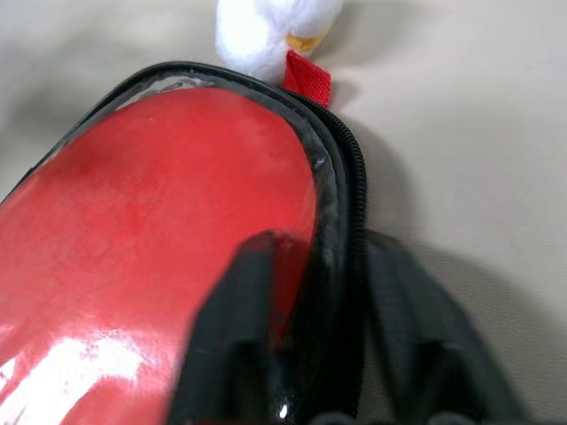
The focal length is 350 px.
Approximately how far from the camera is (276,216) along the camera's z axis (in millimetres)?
103

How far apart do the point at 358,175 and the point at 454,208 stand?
3.5 centimetres

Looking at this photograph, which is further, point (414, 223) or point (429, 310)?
point (414, 223)

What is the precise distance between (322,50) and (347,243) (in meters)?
0.113

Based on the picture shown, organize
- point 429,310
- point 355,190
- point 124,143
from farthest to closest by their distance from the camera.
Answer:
point 124,143
point 355,190
point 429,310

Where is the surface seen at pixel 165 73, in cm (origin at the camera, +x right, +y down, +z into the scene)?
(-5.3, -6.5, 16.3)

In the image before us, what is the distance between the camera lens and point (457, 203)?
0.112m

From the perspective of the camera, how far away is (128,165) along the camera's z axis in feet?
0.440

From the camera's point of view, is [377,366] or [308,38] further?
[308,38]

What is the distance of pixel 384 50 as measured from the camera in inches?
6.05

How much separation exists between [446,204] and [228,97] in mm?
88

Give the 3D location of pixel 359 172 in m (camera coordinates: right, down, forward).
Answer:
(0.024, -0.012, 0.105)

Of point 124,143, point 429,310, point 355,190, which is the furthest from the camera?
point 124,143

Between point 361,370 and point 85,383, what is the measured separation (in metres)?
0.080

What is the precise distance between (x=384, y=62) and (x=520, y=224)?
8.8cm

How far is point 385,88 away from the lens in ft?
0.475

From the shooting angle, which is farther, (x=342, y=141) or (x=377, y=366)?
(x=342, y=141)

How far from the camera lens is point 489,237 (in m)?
0.104

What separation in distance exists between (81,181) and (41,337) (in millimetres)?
59

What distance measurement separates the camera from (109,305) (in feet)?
0.365

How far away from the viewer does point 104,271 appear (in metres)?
0.117

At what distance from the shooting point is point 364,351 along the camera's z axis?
82mm

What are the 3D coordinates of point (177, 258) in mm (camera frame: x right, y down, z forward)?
(-32, 15, 111)
